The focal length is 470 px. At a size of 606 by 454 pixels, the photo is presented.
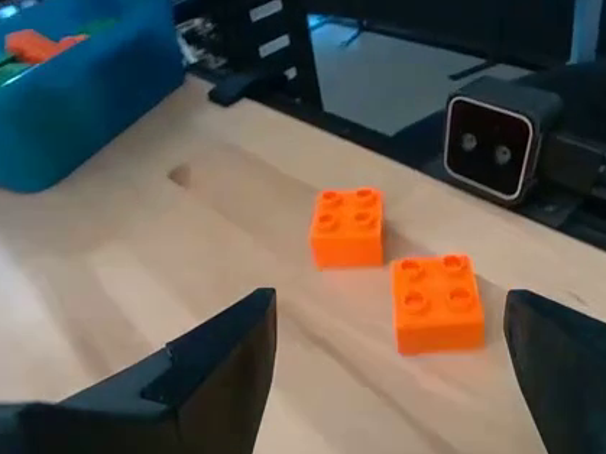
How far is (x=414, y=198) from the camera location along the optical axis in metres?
0.244

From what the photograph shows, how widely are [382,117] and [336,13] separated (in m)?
1.232

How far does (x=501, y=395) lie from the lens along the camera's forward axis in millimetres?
157

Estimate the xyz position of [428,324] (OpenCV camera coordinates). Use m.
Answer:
(0.046, 0.035, 0.165)

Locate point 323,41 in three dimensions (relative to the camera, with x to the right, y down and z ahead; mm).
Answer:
(109, -959, 2432)

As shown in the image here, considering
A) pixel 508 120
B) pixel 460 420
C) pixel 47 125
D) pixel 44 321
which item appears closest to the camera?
pixel 460 420

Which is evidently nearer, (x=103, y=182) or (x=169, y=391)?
(x=169, y=391)

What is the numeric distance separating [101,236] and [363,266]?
0.150 metres

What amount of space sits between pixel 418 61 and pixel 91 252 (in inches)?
81.80

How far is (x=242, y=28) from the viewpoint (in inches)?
22.45

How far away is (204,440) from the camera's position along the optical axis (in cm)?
6.9

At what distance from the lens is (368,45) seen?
2.302 metres

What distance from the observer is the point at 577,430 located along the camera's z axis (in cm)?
7.4

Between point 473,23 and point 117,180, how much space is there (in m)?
2.077

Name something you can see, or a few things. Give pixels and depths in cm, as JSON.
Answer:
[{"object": "blue tray", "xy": [28, 87], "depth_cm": 28.8}]

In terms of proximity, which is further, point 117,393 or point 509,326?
point 509,326

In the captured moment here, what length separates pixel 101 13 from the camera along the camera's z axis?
0.419m

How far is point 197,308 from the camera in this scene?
217 millimetres
